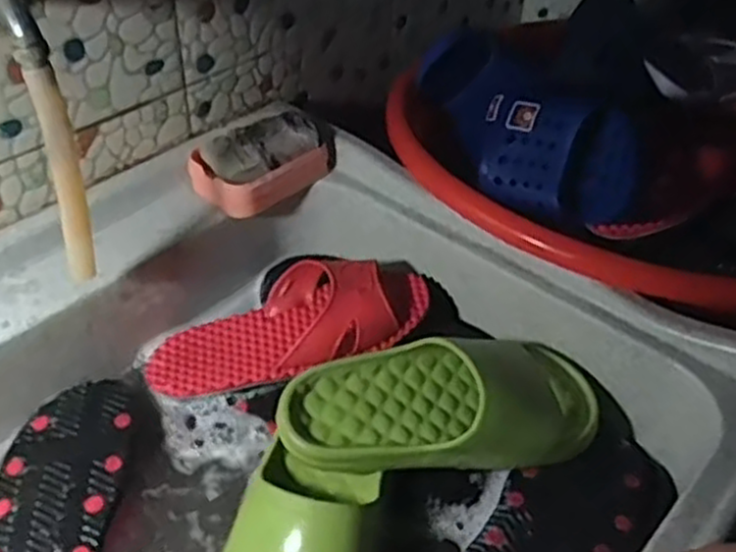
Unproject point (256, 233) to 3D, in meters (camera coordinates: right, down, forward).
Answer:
(-0.107, -0.041, 0.747)

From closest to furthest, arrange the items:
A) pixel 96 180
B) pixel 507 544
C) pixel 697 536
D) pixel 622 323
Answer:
pixel 697 536 → pixel 507 544 → pixel 622 323 → pixel 96 180

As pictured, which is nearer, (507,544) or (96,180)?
(507,544)

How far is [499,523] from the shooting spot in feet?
1.835

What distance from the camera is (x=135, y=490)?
23.09 inches

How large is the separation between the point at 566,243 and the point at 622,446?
17.0 cm

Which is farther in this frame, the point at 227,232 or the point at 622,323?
the point at 227,232

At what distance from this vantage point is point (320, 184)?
0.744m

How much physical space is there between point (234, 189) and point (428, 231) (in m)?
0.177

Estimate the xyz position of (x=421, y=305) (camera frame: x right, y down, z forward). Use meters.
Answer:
(0.047, 0.026, 0.679)

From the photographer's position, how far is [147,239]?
672 millimetres

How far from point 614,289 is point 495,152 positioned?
0.503 feet

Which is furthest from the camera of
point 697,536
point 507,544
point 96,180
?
point 96,180

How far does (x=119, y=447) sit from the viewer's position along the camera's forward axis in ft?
1.970

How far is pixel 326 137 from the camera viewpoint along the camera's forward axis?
29.77 inches

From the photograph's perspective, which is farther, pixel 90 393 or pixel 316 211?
pixel 316 211

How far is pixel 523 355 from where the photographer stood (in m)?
0.612

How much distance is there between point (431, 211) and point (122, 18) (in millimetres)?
305

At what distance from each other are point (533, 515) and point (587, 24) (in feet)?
1.696

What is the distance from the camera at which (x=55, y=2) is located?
1.904ft

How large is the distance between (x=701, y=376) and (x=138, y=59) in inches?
20.37

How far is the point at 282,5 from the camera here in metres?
0.751

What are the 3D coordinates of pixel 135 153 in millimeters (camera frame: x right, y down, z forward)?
(-210, -111, 702)
